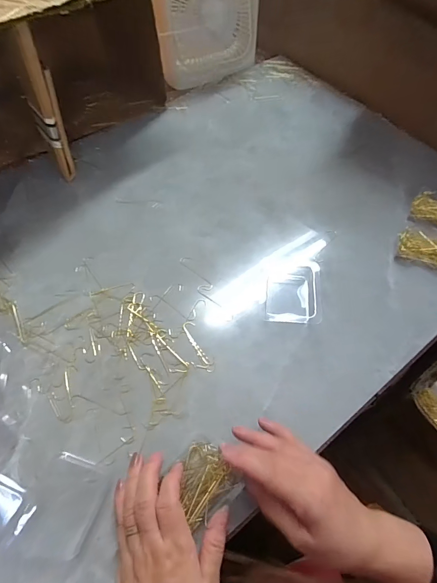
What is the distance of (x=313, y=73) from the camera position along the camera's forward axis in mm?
769

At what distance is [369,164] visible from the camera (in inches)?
23.38

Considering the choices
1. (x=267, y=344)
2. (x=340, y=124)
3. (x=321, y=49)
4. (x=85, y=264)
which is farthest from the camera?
(x=321, y=49)

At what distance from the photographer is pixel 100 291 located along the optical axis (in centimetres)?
45.6

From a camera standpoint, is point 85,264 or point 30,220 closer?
point 85,264

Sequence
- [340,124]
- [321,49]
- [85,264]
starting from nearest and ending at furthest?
[85,264] < [340,124] < [321,49]

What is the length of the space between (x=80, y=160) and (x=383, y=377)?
1.833 ft

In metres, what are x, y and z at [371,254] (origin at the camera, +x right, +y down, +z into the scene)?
(0.211, -0.049, 0.474)

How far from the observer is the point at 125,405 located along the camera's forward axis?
0.370 m

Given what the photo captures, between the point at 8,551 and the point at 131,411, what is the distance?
157 mm

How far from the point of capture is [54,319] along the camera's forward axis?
432mm

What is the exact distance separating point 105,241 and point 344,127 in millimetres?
471

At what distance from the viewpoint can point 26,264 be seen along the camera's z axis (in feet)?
1.588

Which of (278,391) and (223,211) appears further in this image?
(223,211)

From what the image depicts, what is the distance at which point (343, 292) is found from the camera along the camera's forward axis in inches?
17.68

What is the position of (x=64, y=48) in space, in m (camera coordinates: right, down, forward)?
(-0.318, -0.499, 0.794)

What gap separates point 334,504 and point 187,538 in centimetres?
12.2

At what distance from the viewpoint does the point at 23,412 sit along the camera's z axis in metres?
0.373

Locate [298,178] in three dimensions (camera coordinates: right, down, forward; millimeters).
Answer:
(129, -177, 569)

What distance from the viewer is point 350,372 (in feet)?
1.261

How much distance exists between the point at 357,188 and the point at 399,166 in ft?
0.346

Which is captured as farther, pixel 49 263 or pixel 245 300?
pixel 49 263

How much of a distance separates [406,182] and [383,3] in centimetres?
31.1
